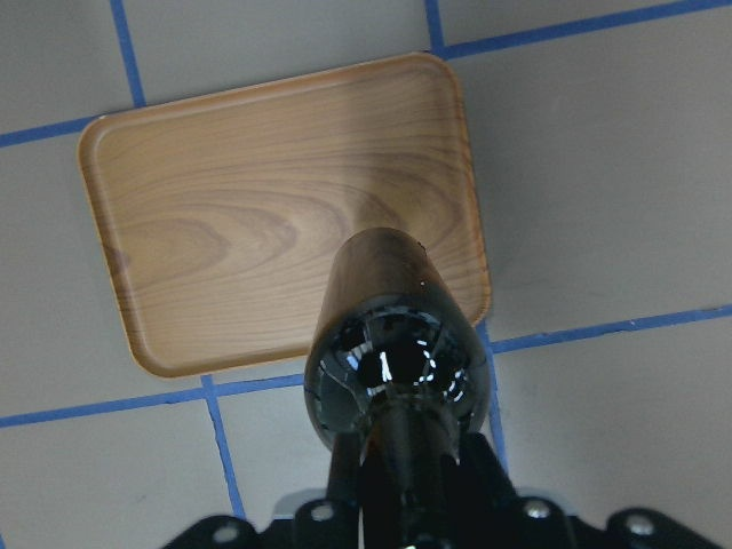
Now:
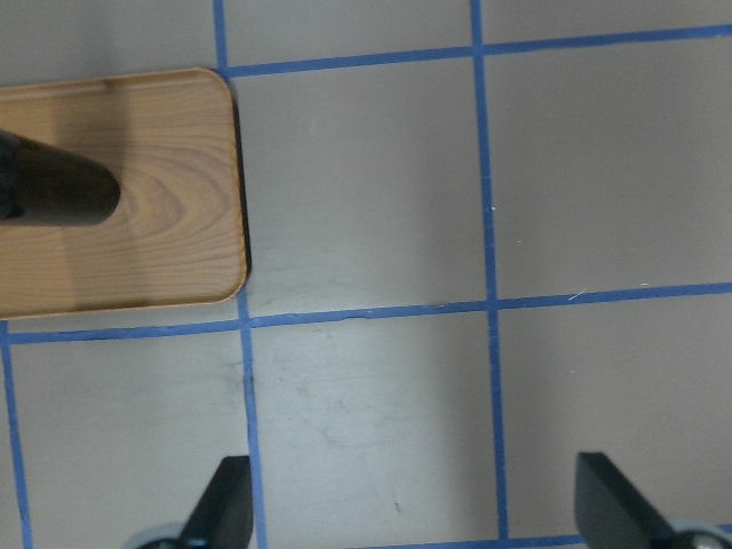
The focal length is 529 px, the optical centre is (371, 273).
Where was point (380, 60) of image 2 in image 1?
[637, 17]
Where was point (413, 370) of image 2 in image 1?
[685, 383]
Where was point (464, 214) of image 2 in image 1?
out of view
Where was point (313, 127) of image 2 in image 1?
[558, 110]
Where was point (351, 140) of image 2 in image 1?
[605, 121]
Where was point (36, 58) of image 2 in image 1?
[209, 61]
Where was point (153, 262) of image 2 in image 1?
hidden
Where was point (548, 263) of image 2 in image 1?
out of view
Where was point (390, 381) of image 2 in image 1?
[658, 398]
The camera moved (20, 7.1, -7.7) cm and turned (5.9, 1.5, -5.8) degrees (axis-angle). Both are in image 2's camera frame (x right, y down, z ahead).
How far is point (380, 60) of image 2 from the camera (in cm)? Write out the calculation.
Match in image 1: (637, 17)
Lens distortion: small
Corrected for the turn = (637, 17) rotated by (-5.9, -1.5, 5.8) degrees = (630, 109)
Shift in x = 630 − 380 = 250 px
Pixels from centre = 630 − 371 = 259 px
Depth = (focal length × move right − pixels from centre × move ahead) / shift = (529 × 20 − 259 × (-7.7)) / 250 = (10580 − (-1994.3)) / 250 = 12574.3 / 250 = 50.3 cm
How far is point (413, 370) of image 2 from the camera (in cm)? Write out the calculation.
Match in image 1: (685, 383)
Lens distortion: small
Corrected for the turn = (685, 383) rotated by (-5.9, -1.5, 5.8) degrees = (660, 470)
Shift in x = 660 − 413 = 247 px
Pixels from centre = 660 − 371 = 289 px
Depth = (focal length × move right − pixels from centre × move ahead) / shift = (529 × 20 − 289 × (-7.7)) / 247 = (10580 − (-2225.3)) / 247 = 12805.3 / 247 = 51.8 cm
